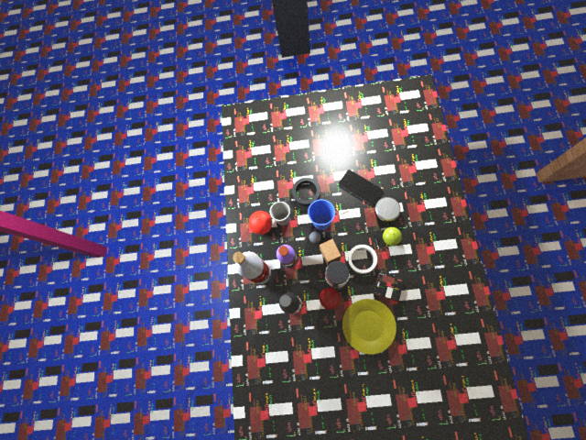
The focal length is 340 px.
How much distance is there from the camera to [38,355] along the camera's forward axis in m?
2.056

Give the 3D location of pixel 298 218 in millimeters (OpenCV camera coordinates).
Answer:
(21, -5, 1214)

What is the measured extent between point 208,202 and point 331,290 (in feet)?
4.561

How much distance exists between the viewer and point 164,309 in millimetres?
2060

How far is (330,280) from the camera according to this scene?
0.997m

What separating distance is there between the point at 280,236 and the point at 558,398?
1724 millimetres

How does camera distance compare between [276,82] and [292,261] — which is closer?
[292,261]

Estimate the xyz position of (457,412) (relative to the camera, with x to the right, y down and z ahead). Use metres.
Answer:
(0.484, 0.565, 0.993)

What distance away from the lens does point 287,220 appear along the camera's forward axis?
1.158 metres

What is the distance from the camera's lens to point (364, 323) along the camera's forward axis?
1086mm

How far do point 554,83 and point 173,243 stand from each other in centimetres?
271.4

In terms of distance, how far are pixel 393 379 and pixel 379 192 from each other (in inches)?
24.02

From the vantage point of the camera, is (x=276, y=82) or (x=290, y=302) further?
(x=276, y=82)

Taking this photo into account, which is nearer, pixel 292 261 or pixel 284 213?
pixel 292 261

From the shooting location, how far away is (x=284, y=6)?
83.22 inches

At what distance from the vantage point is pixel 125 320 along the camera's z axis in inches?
81.28

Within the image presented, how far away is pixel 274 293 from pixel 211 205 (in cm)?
122.9

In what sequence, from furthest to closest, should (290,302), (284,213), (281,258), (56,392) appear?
(56,392), (284,213), (281,258), (290,302)

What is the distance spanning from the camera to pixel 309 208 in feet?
3.647

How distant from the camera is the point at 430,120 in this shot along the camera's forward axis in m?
1.274

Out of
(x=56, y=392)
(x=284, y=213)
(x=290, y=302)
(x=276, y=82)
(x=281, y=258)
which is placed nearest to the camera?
(x=290, y=302)

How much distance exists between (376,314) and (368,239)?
0.250m

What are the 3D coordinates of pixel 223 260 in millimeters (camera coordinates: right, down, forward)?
(-433, 255, 2111)
